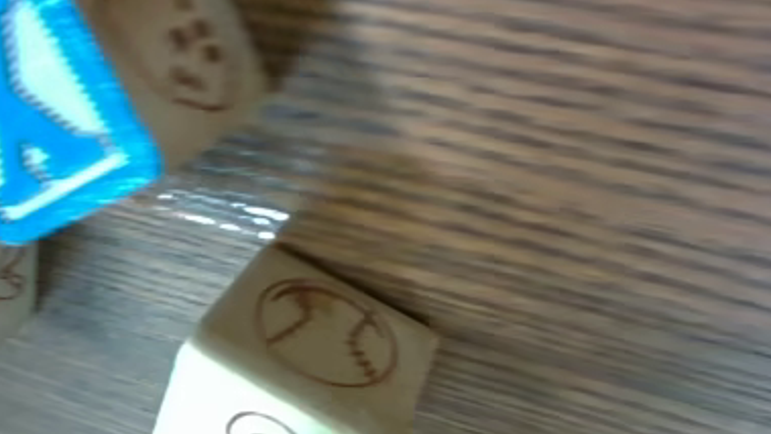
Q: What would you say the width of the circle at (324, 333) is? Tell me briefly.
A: The circle at (324, 333) measures 2.2 centimetres across.
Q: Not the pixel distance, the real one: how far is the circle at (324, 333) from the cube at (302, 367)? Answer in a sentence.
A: The direct distance between the circle at (324, 333) and the cube at (302, 367) works out to 0.8 centimetres.
